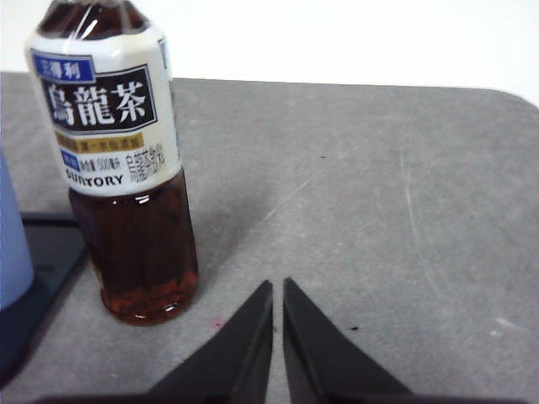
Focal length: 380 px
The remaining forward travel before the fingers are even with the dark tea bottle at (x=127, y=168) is 70 mm.
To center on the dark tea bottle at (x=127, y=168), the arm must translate left.
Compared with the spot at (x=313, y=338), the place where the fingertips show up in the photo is higher.
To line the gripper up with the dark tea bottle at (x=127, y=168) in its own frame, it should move 71 mm left and 21 mm up.
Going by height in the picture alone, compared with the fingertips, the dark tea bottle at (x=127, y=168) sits higher.
